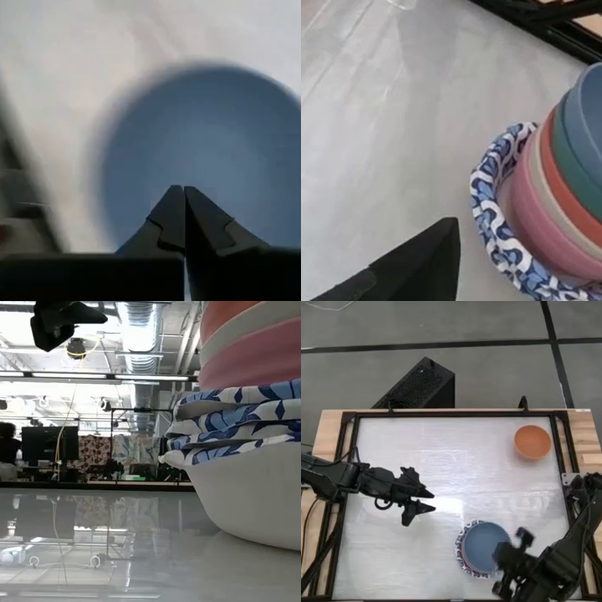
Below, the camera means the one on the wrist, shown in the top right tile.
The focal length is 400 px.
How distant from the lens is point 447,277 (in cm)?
9.2

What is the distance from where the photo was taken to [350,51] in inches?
18.79

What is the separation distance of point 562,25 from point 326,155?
1.544 feet

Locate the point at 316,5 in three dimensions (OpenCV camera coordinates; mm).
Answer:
(-157, -171, 500)

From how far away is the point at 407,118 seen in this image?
1.479 ft

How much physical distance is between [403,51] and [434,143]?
14.0cm

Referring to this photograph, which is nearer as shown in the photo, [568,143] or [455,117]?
[568,143]

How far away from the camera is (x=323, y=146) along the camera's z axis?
39.1 cm

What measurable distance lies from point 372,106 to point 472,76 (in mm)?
157

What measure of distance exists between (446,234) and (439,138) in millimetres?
362

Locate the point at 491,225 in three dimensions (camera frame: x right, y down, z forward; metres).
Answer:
(0.034, 0.062, 0.321)

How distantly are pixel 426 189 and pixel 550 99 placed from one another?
27.2 cm

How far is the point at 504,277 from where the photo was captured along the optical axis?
37.8 centimetres

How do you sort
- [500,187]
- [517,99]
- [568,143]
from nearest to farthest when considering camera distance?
[568,143], [500,187], [517,99]

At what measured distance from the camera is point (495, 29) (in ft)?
2.070

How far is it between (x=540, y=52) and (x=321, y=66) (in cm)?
35.6

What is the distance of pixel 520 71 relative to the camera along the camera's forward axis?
59.2 centimetres

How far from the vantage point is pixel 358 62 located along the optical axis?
1.548ft

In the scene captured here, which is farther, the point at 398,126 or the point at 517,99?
the point at 517,99

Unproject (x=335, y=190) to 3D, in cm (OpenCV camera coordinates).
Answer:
(-10.1, 3.6, 36.9)

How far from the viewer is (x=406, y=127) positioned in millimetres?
443

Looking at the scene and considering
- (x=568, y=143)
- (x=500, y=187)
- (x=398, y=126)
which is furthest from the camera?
(x=398, y=126)
